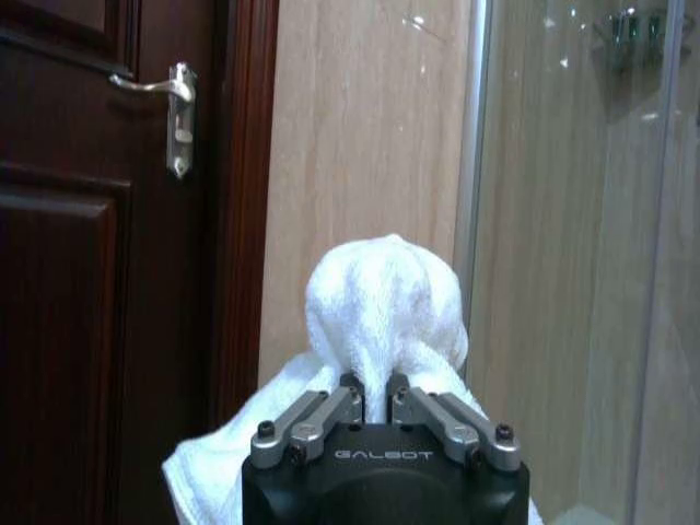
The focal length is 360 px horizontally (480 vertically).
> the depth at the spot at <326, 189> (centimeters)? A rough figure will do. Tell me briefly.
68 centimeters or so.
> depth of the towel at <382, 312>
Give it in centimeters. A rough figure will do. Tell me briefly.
Looks like 22 centimeters.
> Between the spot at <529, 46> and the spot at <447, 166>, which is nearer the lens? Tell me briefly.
Closer: the spot at <447, 166>
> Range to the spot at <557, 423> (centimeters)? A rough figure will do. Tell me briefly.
123 centimeters, roughly.
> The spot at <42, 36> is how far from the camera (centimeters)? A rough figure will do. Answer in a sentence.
Its depth is about 54 centimeters.
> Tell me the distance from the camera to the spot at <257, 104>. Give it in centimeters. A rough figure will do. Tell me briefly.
Roughly 59 centimeters from the viewpoint.
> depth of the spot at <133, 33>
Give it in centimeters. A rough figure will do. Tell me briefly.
59 centimeters, roughly.
